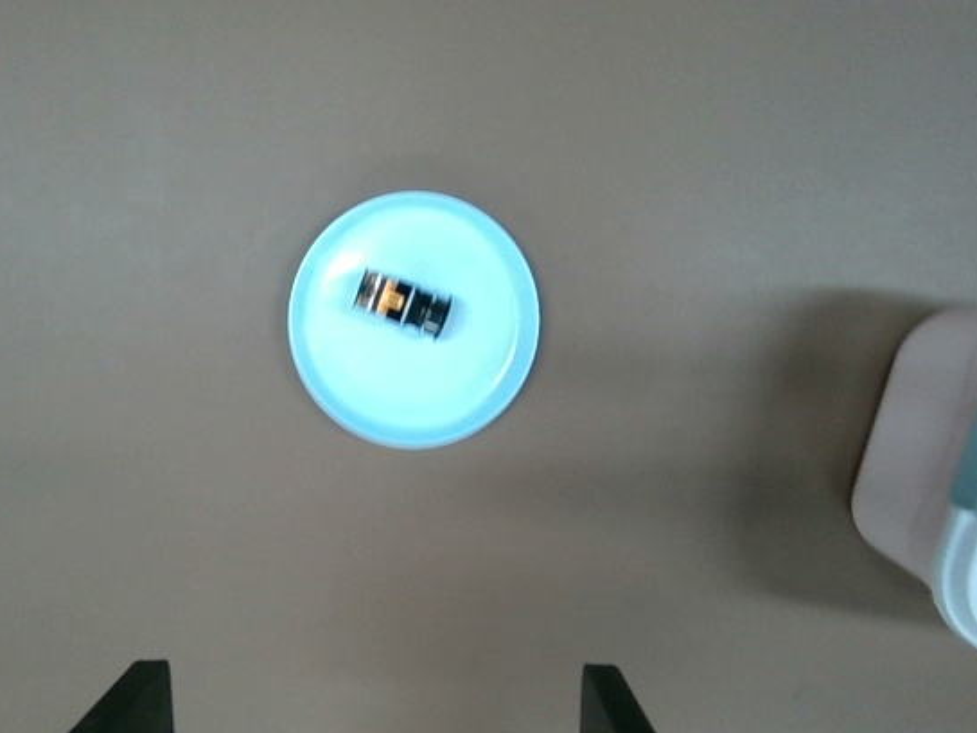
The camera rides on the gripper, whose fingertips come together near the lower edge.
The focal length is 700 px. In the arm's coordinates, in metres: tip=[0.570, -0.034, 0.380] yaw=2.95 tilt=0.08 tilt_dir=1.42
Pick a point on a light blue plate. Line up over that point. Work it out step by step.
Light blue plate: pixel (404, 387)
Spot straight below the gripper: (405, 436)
Error right in the image ≈ 0.001 m
Error up in the image ≈ 0.037 m
Image right, in the arm's axes = (cos(yaw), sin(yaw)) = (cos(2.95), sin(2.95)) = (-0.982, 0.190)
Image up, in the arm's axes = (-sin(yaw), cos(yaw)) = (-0.190, -0.982)
Move = error right · image right + error up · image up = 0.001 · (-0.982, 0.190) + 0.037 · (-0.190, -0.982) = (-0.008, -0.036) m
New position = tip + move = (0.570, -0.034) + (-0.008, -0.036) = (0.562, -0.070) m
Distance to move = √((-0.008)² + (-0.036)²) = 0.037 m
Lined up to begin with (within 0.02 m)? 0.037 ≥ 0.02, so no
